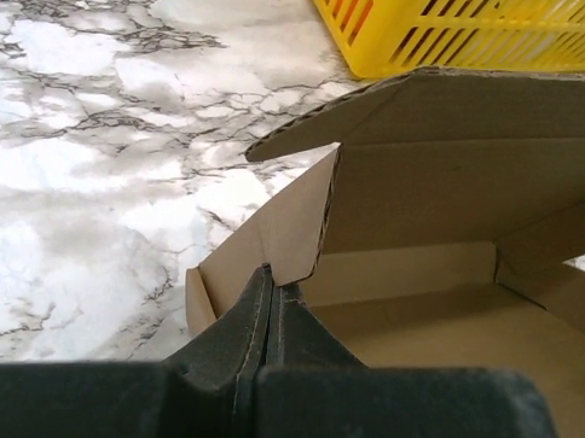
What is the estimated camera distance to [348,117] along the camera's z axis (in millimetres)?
119

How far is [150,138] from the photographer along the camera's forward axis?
268 millimetres

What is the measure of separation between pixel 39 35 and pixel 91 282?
15.9 cm

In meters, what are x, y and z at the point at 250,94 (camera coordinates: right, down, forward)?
(-0.027, -0.081, 0.311)

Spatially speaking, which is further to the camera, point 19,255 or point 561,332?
point 561,332

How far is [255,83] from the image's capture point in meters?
0.317

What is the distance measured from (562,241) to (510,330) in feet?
0.186

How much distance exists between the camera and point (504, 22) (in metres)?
0.332

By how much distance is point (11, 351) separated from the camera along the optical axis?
19.4cm

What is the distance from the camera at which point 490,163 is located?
16.6cm

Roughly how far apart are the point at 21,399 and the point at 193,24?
0.330m

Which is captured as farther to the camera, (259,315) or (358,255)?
(358,255)

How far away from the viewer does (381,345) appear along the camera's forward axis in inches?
9.56

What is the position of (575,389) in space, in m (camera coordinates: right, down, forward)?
(0.150, 0.090, 0.246)

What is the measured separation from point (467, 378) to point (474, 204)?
0.188 m

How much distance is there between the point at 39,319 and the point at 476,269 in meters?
0.234

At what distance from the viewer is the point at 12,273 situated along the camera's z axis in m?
0.209

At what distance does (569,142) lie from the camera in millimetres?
161

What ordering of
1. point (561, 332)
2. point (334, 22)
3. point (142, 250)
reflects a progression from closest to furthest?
point (142, 250) → point (561, 332) → point (334, 22)

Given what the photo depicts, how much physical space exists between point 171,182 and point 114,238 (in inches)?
1.76

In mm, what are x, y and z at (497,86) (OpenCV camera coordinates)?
(50, -33, 116)

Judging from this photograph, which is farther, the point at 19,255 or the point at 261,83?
the point at 261,83

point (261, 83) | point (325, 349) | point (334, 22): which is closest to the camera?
point (325, 349)
